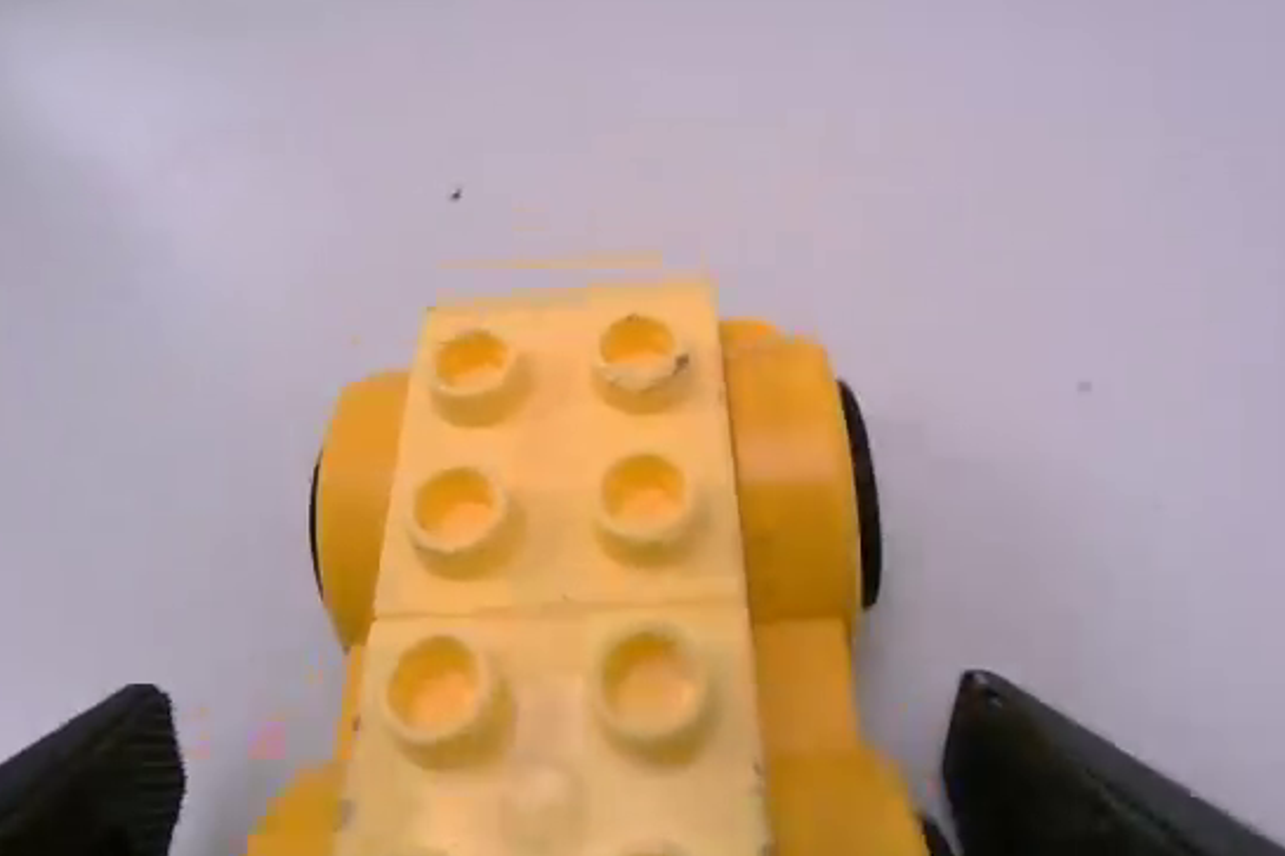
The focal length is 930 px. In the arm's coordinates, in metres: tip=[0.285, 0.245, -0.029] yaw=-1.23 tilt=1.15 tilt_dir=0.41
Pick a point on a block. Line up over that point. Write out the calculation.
Block: pixel (557, 772)
Spot straight below the gripper: (559, 732)
Error right in the image ≈ 0.005 m
Error up in the image ≈ -0.013 m
Image right, in the arm's axes = (cos(yaw), sin(yaw)) = (cos(-1.23), sin(-1.23)) = (0.334, -0.942)
Image up, in the arm's axes = (-sin(yaw), cos(yaw)) = (0.942, 0.334)
Move = error right · image right + error up · image up = 0.005 · (0.334, -0.942) + (-0.013) · (0.942, 0.334) = (-0.011, -0.009) m
Target = tip + move = (0.285, 0.245) + (-0.011, -0.009) = (0.274, 0.236) m
Length of the move = √((-0.011)² + (-0.009)²) = 0.014 m
Lined up before moving (within 0.02 m)? 0.014 < 0.02, so yes
